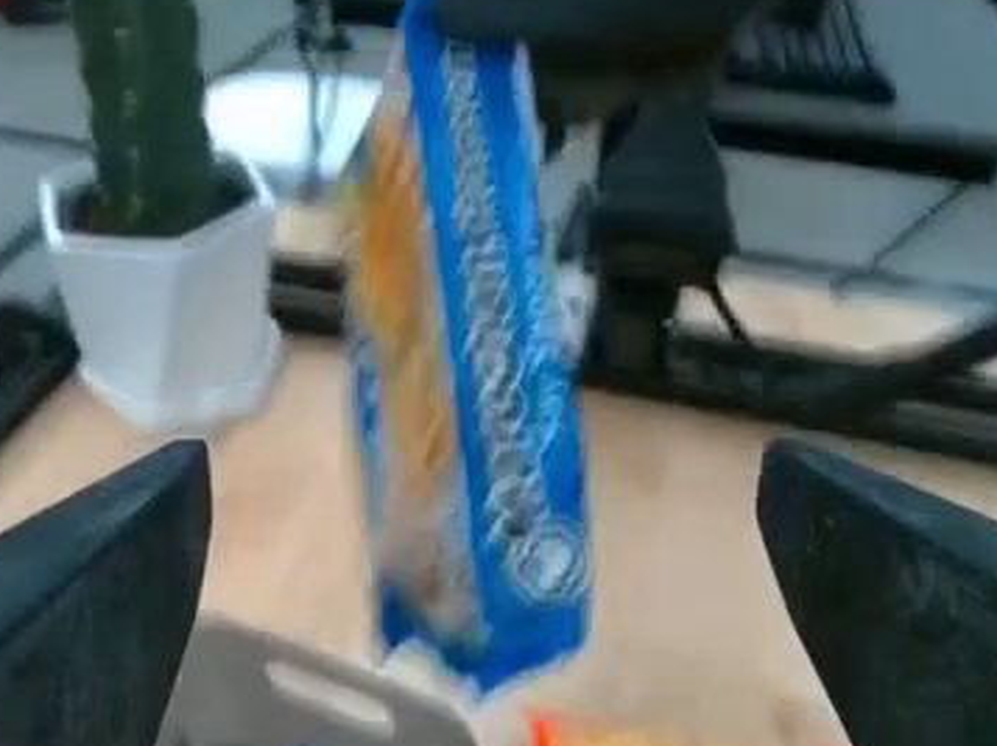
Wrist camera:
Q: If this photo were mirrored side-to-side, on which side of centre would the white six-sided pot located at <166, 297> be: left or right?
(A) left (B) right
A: (B) right
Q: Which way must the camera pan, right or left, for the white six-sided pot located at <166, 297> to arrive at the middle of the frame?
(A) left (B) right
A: (A) left
